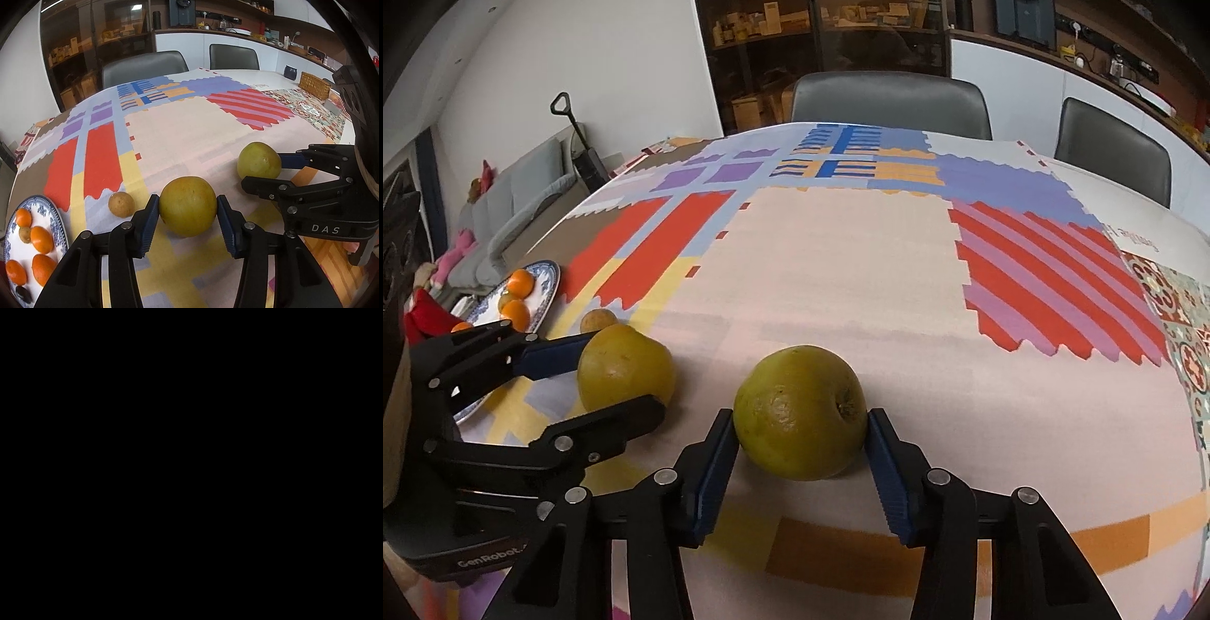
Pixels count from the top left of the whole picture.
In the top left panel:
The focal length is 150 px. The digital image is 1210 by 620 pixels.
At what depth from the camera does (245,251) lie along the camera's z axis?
6.2cm

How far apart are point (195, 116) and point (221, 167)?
12.7cm

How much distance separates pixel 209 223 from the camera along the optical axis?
106mm

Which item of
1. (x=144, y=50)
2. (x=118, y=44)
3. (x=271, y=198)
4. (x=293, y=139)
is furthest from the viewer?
(x=144, y=50)

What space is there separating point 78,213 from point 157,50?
1057mm

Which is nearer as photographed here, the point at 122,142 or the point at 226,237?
the point at 226,237

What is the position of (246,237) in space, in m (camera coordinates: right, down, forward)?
(0.033, 0.043, 0.069)

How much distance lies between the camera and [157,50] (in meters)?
0.783

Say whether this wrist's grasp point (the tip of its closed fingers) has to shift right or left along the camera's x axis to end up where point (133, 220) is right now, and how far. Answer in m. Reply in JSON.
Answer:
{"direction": "left", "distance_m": 0.033}

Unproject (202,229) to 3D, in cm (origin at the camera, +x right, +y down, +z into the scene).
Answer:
(1.1, 5.2, 10.3)

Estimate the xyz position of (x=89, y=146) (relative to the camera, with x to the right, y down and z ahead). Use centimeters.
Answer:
(-17.4, -2.5, 21.7)

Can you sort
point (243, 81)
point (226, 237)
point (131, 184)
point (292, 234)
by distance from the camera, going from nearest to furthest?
point (292, 234) < point (226, 237) < point (131, 184) < point (243, 81)

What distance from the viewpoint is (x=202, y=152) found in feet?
0.645

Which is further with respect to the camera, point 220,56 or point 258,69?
point 258,69

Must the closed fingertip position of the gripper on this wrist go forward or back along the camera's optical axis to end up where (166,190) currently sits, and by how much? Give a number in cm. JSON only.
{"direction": "back", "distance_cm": 2.3}

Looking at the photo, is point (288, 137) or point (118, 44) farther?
point (118, 44)

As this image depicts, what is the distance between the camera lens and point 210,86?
0.385 meters

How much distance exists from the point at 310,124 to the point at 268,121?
0.465 feet

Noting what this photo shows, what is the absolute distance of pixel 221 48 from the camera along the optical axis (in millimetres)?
661

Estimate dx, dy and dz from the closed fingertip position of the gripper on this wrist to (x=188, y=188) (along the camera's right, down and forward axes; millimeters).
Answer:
(0, -15, -26)

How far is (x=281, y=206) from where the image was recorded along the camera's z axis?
3.21 inches

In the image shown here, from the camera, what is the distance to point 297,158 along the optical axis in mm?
128

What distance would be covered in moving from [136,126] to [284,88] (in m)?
0.596

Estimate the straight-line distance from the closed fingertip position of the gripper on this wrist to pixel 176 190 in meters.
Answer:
0.031

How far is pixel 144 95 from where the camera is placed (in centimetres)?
35.6

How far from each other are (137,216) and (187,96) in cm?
31.7

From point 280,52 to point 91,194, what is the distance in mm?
2167
